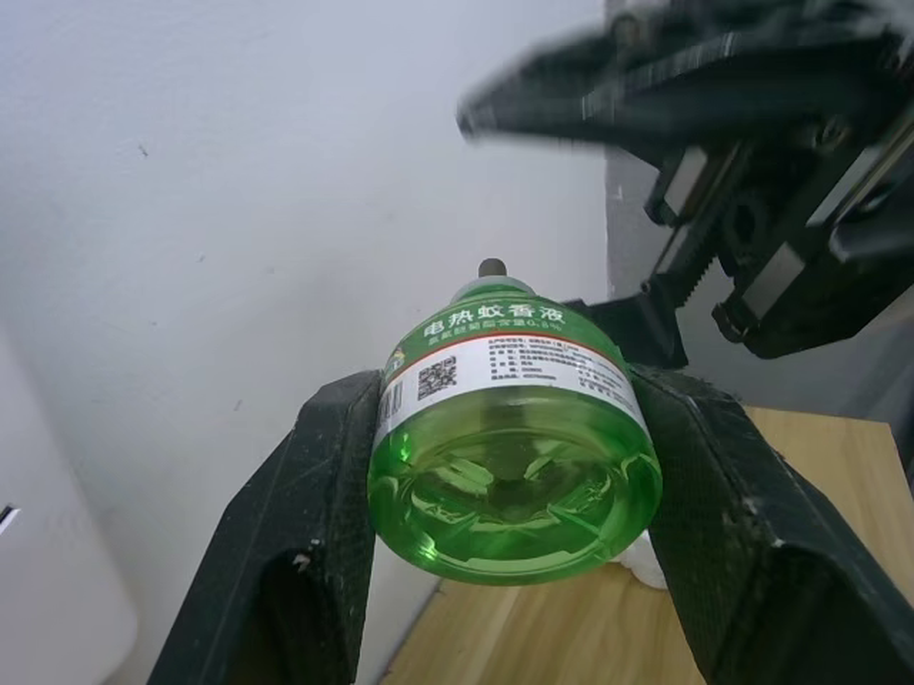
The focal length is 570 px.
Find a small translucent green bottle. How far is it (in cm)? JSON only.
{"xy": [516, 455], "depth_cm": 7.4}
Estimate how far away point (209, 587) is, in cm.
5.6
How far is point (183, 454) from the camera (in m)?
0.204
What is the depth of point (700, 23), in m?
0.088
